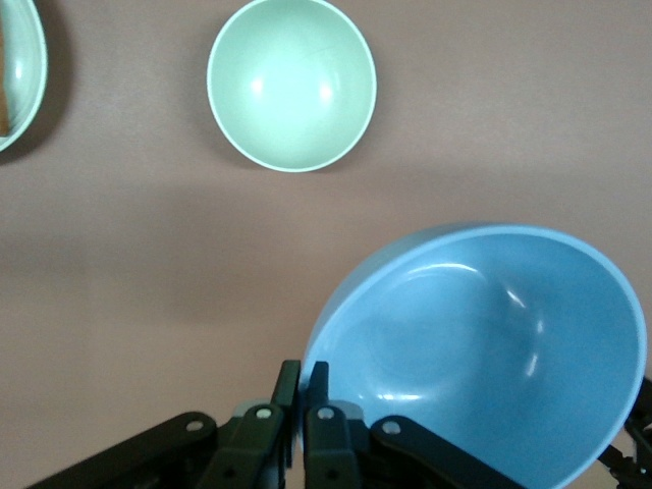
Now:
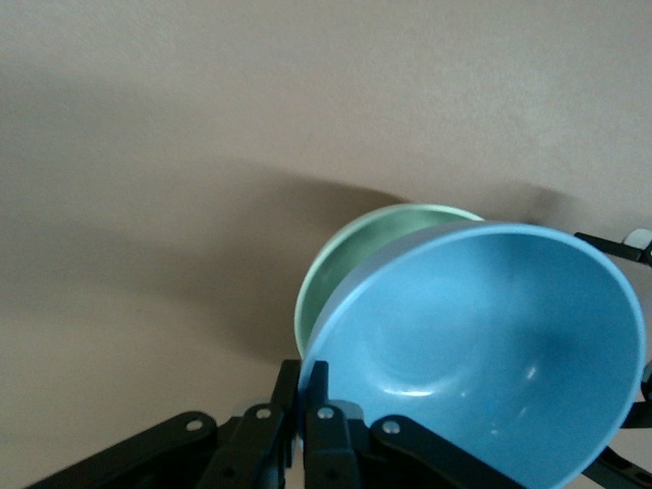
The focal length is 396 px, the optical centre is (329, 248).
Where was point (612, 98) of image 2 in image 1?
[592, 242]
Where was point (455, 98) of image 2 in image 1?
hidden
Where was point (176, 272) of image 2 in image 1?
hidden
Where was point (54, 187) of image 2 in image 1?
hidden
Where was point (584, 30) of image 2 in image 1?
[570, 217]
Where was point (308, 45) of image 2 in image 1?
hidden
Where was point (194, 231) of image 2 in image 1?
hidden
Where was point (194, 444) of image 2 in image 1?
on the gripper
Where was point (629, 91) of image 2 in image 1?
[600, 237]
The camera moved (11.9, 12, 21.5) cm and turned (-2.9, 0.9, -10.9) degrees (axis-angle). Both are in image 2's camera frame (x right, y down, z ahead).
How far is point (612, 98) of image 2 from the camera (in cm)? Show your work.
In image 1: (592, 242)
Lens distortion: small
With the camera's turn undone = (592, 242) rotated by (2.9, -0.9, 10.9) degrees = (581, 271)
Parallax in y = 271 - 98 = 173 px
Pixels from centre = 271 - 248 = 23 px
Depth = (focal length * move down - pixels from centre * move ahead) / parallax = (396 * 12 - 23 * 21.5) / 173 = (4752 - 494.5) / 173 = 4257.5 / 173 = 24.6 cm
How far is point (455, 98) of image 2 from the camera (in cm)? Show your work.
In image 1: hidden, so can't triangulate
Depth by eye ~ 23.5 cm
